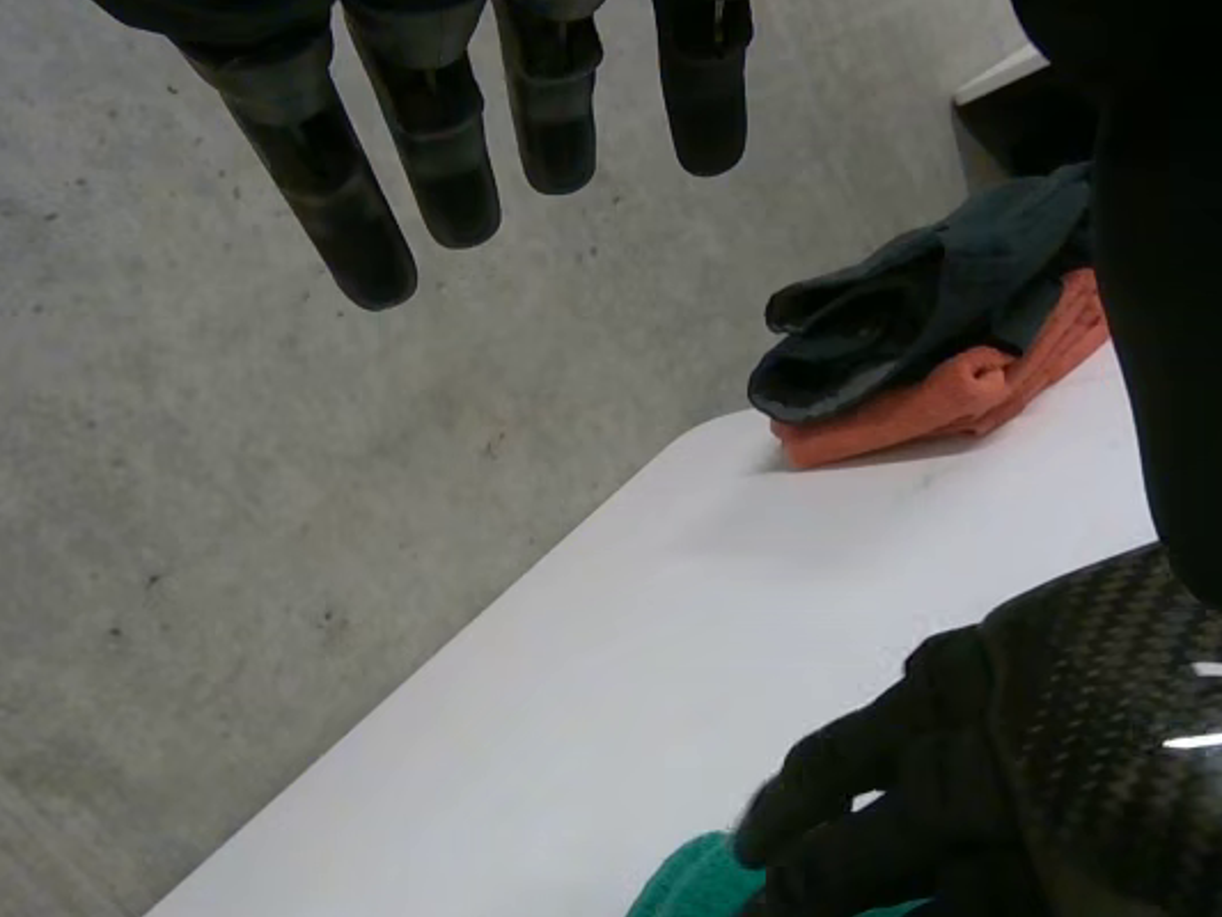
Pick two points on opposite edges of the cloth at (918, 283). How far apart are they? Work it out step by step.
Physical span ~ 8.2 cm
Opposite edges: (897, 240), (953, 353)
Span in pixels = sqrt((953 - 897)**2 + (353 - 240)**2) = 126 px
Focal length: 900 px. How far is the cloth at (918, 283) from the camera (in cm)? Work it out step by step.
Distance from the camera = focal length * physical span / span in pixels = 900 * 8.2 / 126 = 58.6 cm
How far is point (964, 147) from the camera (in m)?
1.631
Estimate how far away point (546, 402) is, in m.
0.844
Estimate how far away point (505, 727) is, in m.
0.539
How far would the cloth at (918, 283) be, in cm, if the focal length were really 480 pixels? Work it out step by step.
Distance from the camera = focal length * physical span / span in pixels = 480 * 8.2 / 126 = 31.2 cm
